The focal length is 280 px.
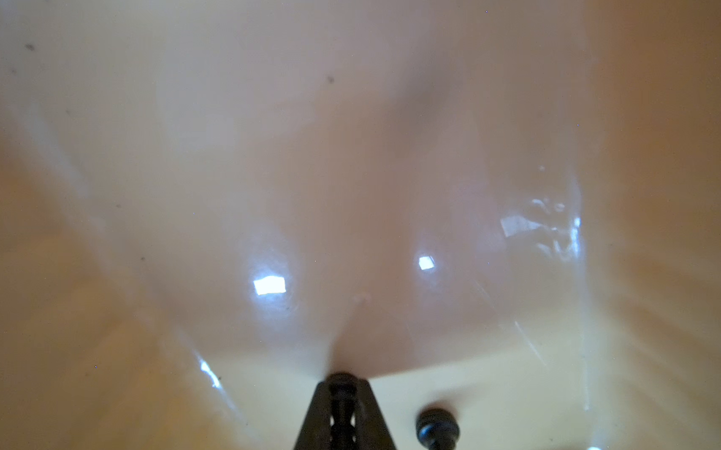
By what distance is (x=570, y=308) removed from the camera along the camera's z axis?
9.3 cm

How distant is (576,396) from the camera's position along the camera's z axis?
106 millimetres

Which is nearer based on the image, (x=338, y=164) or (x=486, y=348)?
(x=338, y=164)

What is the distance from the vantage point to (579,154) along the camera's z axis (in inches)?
3.02

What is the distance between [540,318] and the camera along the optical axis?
9.4cm

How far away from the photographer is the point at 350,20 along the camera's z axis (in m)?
0.07

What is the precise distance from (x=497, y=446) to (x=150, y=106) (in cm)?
16.1

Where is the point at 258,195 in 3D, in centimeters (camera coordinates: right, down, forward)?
(-2.9, -0.8, 7.9)

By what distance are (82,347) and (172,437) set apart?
0.04 meters

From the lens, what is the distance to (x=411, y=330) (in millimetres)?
95

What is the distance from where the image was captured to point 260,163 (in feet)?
0.25

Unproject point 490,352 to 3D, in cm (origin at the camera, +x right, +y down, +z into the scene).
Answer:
(4.4, 4.0, 9.8)

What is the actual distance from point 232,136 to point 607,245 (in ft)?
0.34

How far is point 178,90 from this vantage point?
69mm

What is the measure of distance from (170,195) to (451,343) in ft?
0.32

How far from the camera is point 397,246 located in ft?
0.28

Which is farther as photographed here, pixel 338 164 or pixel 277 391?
pixel 277 391

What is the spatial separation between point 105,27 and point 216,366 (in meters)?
0.10

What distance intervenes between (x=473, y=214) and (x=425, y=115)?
0.03 metres

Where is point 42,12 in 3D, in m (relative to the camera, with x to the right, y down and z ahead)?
(-0.075, -0.047, 0.063)

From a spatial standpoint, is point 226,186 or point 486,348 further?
point 486,348
